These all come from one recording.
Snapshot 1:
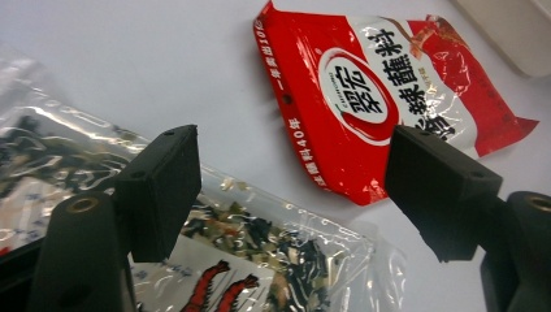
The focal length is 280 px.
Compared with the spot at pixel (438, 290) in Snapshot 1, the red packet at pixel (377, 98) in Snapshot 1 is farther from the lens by 4 cm.
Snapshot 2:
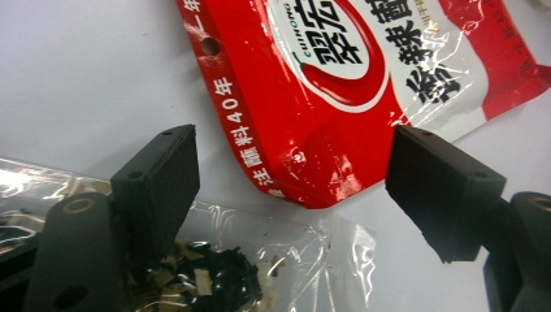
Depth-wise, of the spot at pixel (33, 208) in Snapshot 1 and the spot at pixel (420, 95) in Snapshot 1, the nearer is the spot at pixel (33, 208) in Snapshot 1.
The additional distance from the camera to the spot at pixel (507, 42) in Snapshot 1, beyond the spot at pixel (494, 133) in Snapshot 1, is 7 cm.
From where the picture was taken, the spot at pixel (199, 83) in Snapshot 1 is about 18 cm away.
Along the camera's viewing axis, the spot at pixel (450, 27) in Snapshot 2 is 17 cm out.
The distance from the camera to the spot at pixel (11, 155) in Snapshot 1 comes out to 13 cm.
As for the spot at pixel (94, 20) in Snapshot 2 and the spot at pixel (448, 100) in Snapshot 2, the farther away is the spot at pixel (448, 100) in Snapshot 2.
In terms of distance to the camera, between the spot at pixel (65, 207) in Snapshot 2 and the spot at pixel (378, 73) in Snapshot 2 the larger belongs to the spot at pixel (378, 73) in Snapshot 2.
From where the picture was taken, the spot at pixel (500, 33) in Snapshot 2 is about 17 cm away.
